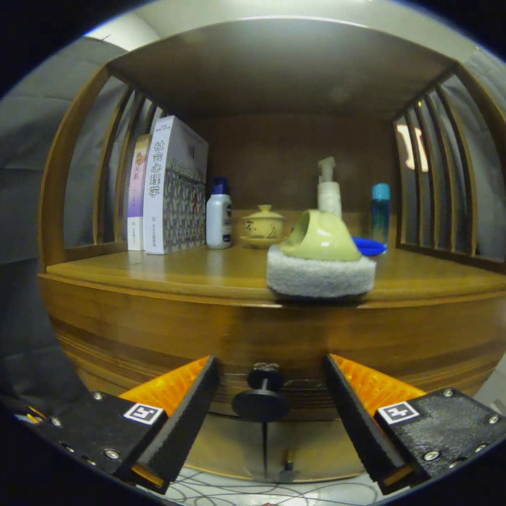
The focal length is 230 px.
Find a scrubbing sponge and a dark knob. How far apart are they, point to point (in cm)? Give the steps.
Scrubbing sponge: at (301, 276), depth ≈ 13.7 cm
Dark knob: at (260, 405), depth ≈ 10.6 cm
Difference in the image plane ≈ 8.6 cm
Depth difference = 13.7 - 10.6 = 3.1 cm
Straight-line distance = √(difference in the image plane² + depth difference²) = √(8.6² + 3.1²) = 9.1 cm
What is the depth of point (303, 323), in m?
0.145
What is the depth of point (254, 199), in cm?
47.5
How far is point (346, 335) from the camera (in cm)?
14.5
